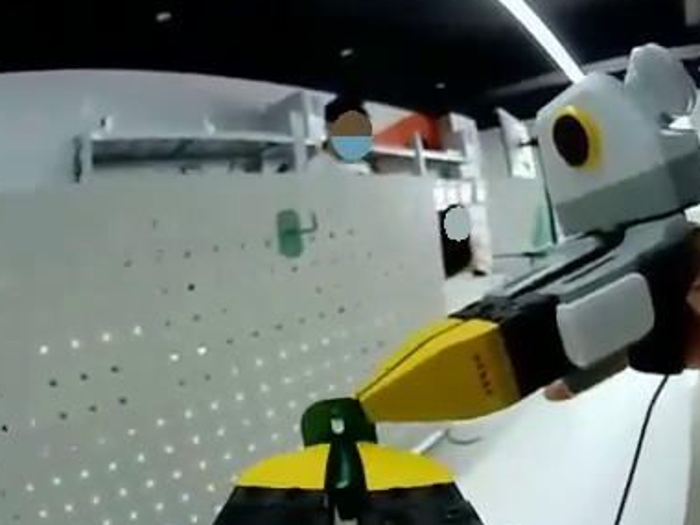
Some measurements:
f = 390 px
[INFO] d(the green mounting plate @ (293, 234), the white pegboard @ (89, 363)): 21.6 centimeters
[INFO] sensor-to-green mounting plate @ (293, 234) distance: 36.7 centimeters
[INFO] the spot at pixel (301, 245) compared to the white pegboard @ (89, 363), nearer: the white pegboard @ (89, 363)
